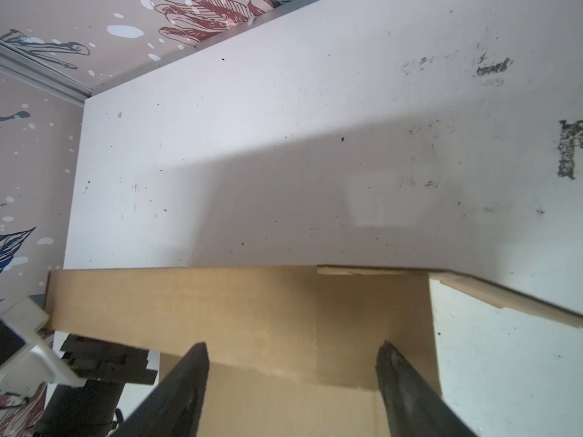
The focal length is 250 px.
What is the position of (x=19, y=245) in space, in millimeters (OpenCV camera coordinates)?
(-592, 56, 540)

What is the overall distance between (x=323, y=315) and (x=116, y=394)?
26.9cm

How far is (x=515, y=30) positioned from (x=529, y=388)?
0.964ft

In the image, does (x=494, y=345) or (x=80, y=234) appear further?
(x=80, y=234)

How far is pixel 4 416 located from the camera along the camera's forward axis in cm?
51.9

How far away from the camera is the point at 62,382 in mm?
225

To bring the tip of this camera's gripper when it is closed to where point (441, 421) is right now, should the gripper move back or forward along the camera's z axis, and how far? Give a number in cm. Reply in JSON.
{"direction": "back", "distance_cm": 3.5}

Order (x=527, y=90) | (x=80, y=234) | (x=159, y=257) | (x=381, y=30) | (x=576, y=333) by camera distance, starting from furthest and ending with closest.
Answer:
(x=80, y=234) → (x=159, y=257) → (x=381, y=30) → (x=527, y=90) → (x=576, y=333)

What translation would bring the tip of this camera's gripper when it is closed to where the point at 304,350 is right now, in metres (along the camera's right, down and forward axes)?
(0.006, 0.008, 0.019)

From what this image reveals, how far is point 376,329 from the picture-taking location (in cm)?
10.3

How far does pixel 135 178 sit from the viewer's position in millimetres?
465

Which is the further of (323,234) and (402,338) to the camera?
(323,234)

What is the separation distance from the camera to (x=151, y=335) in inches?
6.34

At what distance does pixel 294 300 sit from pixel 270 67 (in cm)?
33.2

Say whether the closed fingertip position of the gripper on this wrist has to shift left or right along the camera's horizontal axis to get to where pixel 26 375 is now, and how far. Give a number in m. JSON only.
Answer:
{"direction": "left", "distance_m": 0.218}

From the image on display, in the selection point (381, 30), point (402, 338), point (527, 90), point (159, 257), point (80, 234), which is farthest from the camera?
point (80, 234)

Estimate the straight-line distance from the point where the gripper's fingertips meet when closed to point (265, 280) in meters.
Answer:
0.042

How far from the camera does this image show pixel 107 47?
0.485 metres

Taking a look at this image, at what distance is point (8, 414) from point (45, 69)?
697mm

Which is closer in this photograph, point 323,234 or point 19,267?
point 323,234

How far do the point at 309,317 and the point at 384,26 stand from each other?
1.036 ft

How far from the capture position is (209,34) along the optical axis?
44.0 cm

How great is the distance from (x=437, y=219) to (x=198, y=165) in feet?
1.114

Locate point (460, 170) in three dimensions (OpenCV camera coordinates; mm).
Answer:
(162, -43, 234)

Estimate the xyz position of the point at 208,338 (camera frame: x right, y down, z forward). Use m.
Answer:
(-0.047, 0.063, 0.140)

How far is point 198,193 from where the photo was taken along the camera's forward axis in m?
0.387

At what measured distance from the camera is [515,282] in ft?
0.683
